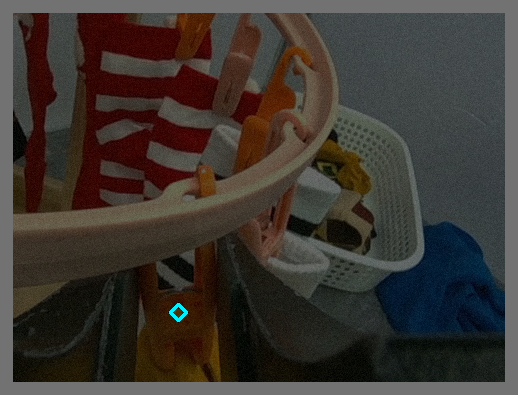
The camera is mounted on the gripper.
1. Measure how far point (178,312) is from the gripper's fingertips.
About 0.022m.
